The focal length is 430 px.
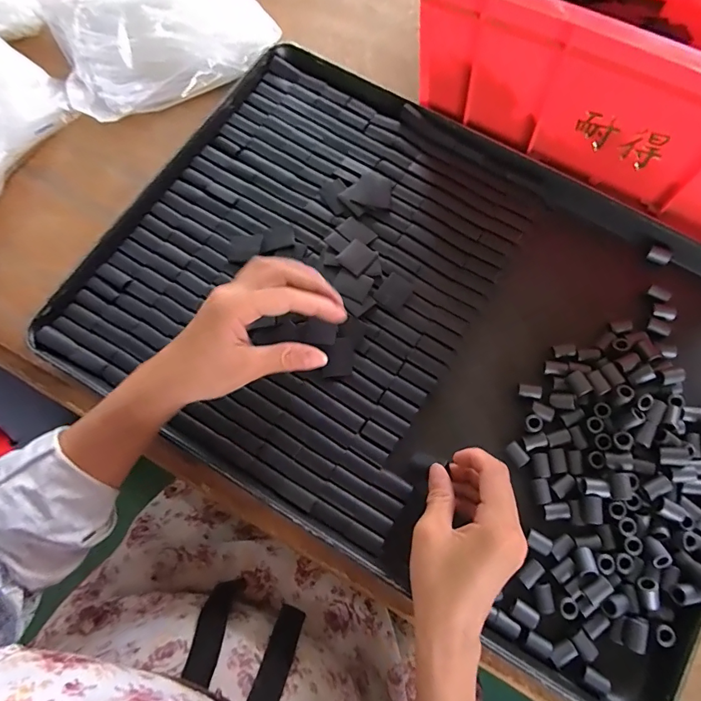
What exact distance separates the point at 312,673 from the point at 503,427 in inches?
10.45

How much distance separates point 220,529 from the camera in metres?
0.474

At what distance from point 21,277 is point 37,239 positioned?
4.2cm

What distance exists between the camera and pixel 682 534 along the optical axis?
0.940 ft

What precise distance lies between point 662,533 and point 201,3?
0.654 m

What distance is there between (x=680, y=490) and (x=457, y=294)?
0.796 ft

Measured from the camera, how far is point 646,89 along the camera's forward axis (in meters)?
0.311

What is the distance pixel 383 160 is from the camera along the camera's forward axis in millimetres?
437

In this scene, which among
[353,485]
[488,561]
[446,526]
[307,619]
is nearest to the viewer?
[488,561]

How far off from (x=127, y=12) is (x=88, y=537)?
508 mm

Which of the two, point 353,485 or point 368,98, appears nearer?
point 353,485

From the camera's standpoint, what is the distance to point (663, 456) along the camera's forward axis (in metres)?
0.304

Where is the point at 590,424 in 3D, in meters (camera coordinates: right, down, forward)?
(0.199, 0.062, 0.328)

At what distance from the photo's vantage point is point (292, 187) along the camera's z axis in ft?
1.443

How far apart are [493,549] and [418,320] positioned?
19.7 centimetres

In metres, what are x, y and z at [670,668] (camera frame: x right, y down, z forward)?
(0.231, 0.230, 0.266)

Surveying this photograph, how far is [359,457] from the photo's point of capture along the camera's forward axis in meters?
0.346

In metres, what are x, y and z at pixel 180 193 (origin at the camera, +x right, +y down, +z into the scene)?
(-0.158, -0.147, 0.451)

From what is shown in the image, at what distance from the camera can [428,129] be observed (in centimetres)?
43.8

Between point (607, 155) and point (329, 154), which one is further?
point (329, 154)

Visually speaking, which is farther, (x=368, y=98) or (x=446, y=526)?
(x=368, y=98)

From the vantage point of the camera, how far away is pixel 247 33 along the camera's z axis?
0.488 m

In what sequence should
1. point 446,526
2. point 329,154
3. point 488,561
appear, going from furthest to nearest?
1. point 329,154
2. point 446,526
3. point 488,561
